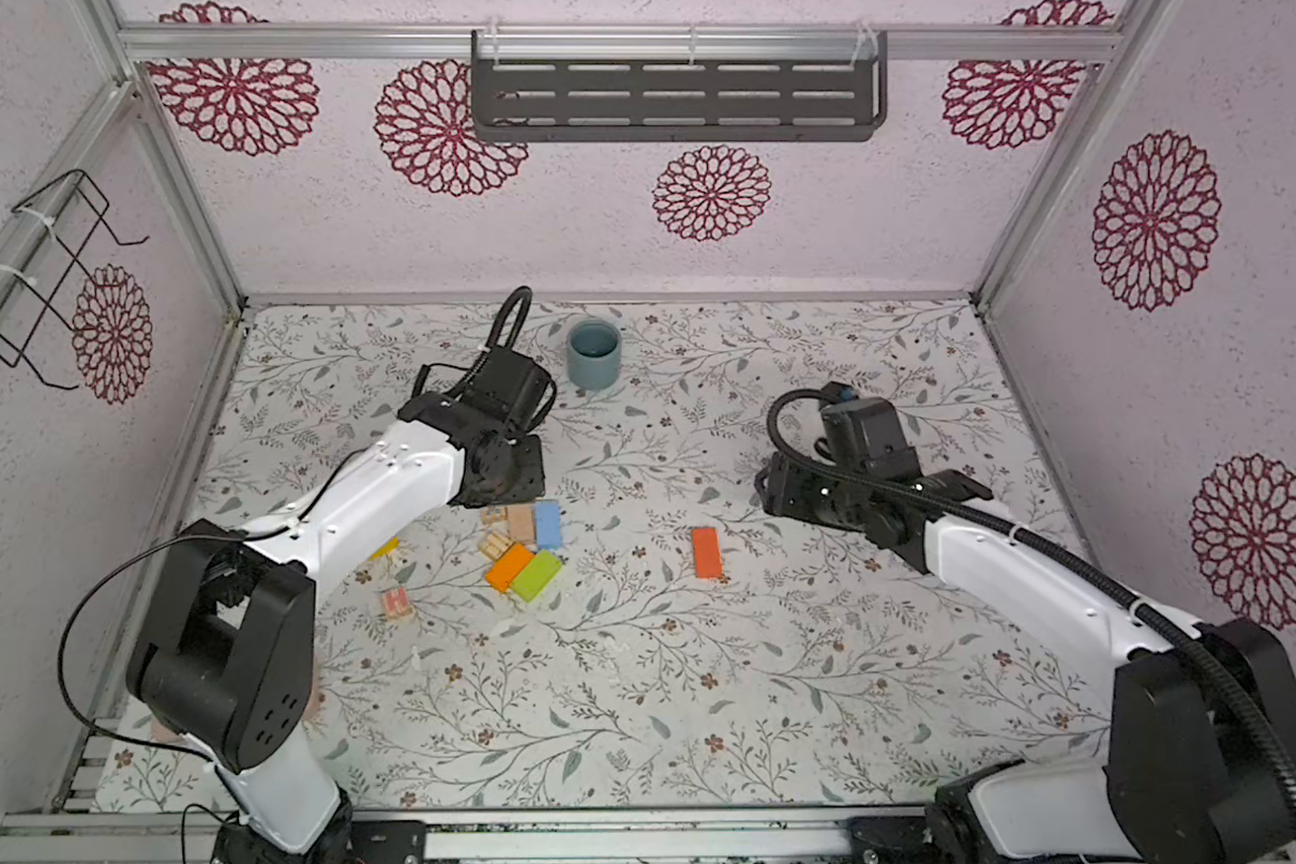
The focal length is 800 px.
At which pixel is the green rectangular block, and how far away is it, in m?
(531, 581), 0.936 m
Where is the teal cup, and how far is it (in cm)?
(593, 361), 110.4 cm
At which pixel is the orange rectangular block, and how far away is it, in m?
(514, 560), 0.956 m
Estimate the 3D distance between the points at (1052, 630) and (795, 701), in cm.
39.3
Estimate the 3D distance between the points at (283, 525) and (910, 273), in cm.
107.7
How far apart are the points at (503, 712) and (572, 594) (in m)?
0.151
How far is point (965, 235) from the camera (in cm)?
119.9
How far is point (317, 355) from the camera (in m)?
1.175
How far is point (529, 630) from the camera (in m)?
0.908
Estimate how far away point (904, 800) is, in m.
0.794
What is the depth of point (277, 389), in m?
1.135
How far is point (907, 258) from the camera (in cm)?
124.0
